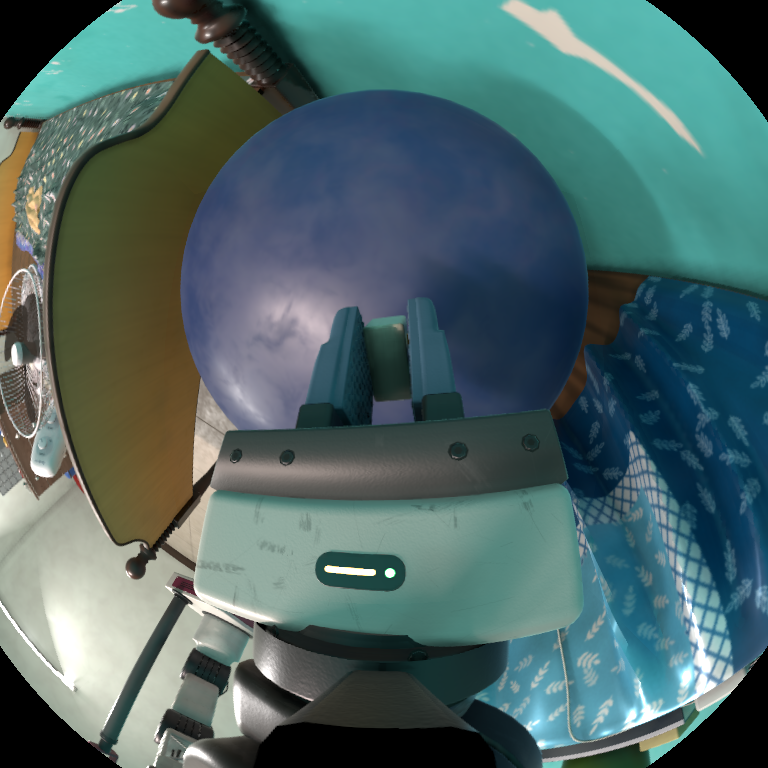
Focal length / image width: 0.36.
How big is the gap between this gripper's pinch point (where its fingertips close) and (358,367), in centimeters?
3.1

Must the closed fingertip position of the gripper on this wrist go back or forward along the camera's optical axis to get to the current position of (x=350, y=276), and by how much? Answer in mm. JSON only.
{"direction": "forward", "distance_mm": 57}

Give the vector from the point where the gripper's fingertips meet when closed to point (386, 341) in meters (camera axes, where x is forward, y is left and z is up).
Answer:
(-0.010, 0.002, -0.005)

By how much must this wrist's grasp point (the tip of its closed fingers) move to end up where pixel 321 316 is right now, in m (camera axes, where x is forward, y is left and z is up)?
(0.070, 0.049, 0.027)

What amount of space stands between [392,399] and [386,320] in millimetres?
37

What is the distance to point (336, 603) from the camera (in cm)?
4.4

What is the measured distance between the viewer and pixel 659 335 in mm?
273

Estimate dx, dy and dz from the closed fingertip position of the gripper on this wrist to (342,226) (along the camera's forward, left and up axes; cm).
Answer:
(4.5, 3.2, 8.7)

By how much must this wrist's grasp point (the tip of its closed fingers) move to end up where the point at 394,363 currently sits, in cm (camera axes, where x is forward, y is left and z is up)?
(-0.6, -0.2, -1.4)

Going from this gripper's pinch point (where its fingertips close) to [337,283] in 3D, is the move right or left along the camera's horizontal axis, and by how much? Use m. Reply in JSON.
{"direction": "left", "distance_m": 0.036}

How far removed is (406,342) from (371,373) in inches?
0.83

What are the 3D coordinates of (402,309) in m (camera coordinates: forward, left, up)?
(0.192, -0.013, 0.052)

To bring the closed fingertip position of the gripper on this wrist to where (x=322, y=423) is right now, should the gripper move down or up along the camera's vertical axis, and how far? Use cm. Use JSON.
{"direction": "down", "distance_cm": 3.5}

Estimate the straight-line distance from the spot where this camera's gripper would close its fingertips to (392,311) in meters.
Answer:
0.069

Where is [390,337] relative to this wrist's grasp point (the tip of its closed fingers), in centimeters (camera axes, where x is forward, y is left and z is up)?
(-1.1, 0.0, -0.3)

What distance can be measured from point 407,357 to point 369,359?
1.7 centimetres

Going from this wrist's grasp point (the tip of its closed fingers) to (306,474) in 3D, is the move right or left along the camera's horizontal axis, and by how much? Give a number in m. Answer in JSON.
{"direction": "left", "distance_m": 0.022}

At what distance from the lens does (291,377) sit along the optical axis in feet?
0.737

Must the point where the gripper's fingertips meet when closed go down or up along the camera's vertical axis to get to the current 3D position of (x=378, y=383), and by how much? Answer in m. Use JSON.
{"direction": "down", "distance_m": 0.023}

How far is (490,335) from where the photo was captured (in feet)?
0.635
